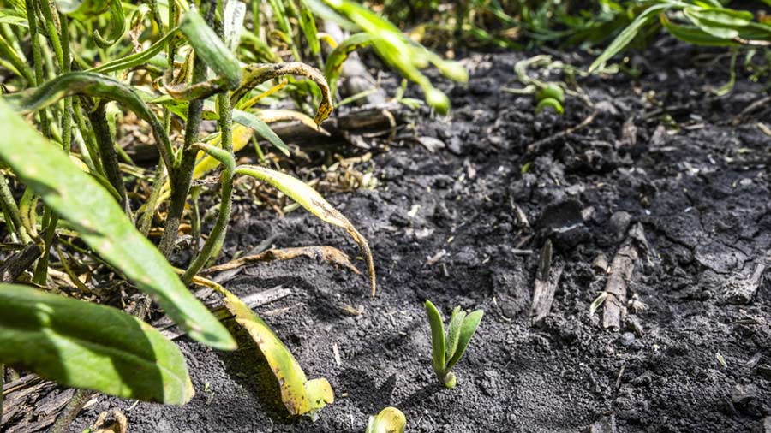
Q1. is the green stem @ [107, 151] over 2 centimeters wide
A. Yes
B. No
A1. B

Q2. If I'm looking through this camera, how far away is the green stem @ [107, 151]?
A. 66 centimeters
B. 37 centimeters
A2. B

